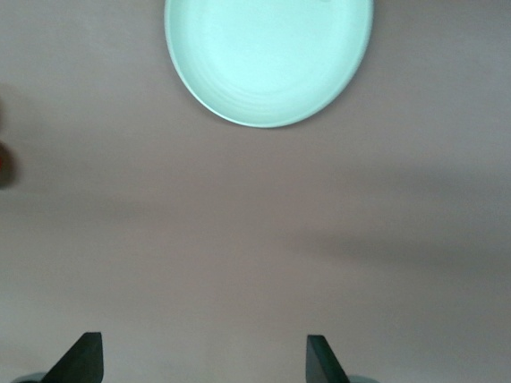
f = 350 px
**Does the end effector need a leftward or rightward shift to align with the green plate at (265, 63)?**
right

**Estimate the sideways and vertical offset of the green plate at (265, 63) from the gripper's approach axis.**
right 0.055 meters; up 0.213 meters

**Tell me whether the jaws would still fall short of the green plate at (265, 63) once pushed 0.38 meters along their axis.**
no

